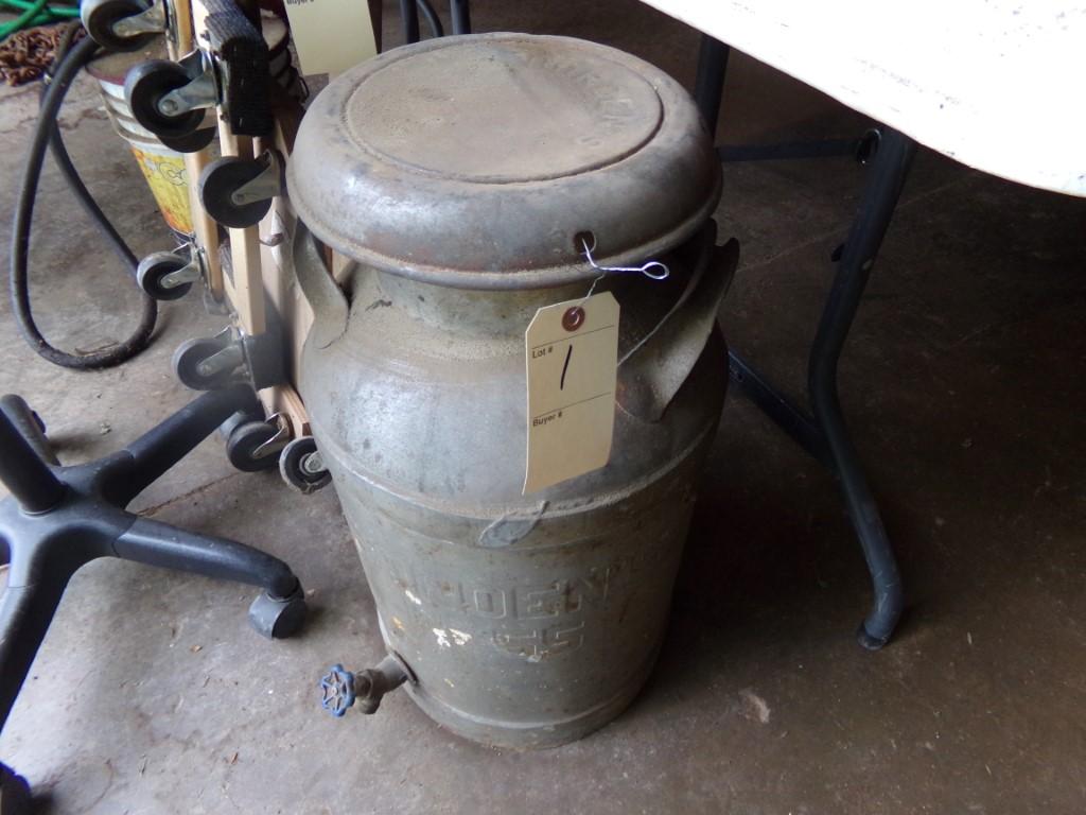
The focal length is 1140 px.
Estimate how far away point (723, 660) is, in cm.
115.0
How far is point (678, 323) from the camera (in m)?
0.801
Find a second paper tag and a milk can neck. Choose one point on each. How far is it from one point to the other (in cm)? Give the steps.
Second paper tag: at (572, 388), depth ≈ 71.7 cm
Milk can neck: at (477, 304), depth ≈ 77.7 cm
Gap in the image plane ≈ 8.6 cm
Depth gap = 77.7 - 71.7 = 6.0 cm
Straight-line distance = √(gap in the image plane² + depth gap²) = √(8.6² + 6.0²) = 10.5 cm
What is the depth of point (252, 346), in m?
1.149
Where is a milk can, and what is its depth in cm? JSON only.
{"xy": [445, 365], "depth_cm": 79.2}
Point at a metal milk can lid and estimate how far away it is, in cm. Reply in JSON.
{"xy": [503, 161], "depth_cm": 74.3}
